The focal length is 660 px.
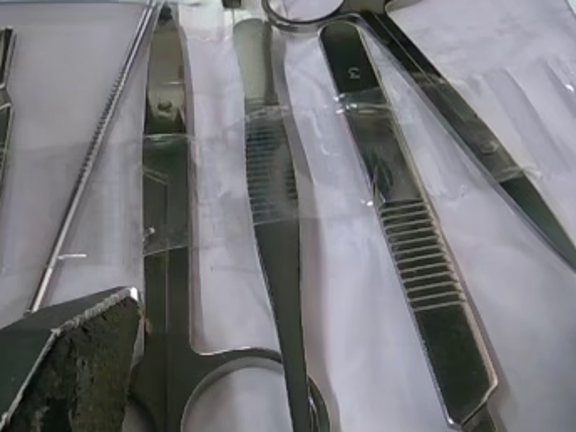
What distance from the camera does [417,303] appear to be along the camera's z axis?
104mm

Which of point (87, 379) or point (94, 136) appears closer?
point (87, 379)

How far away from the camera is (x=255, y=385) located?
97 millimetres

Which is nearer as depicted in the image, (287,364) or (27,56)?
(287,364)

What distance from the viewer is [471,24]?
0.162 m

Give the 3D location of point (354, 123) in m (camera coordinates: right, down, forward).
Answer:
(0.014, -0.019, 0.136)

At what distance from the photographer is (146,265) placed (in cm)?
11.3

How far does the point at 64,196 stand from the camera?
12.4cm

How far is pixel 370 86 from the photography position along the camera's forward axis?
0.477 ft

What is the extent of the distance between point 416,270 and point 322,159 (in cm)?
3.2

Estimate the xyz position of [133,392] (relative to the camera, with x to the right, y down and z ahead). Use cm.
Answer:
(-2.3, 2.6, 9.6)

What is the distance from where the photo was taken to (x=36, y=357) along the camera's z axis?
0.073m

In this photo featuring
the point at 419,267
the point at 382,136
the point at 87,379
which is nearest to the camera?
the point at 87,379

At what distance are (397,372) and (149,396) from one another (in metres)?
0.037

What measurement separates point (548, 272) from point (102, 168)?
3.30 inches

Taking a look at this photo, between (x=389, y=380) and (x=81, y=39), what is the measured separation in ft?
0.367

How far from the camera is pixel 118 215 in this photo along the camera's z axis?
0.121 metres

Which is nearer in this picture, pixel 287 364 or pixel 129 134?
pixel 287 364

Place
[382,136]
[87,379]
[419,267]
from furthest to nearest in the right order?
[382,136] > [419,267] > [87,379]

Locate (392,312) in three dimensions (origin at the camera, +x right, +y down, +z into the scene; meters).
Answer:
(0.017, 0.016, 0.104)

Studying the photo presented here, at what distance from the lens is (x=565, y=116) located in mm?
134
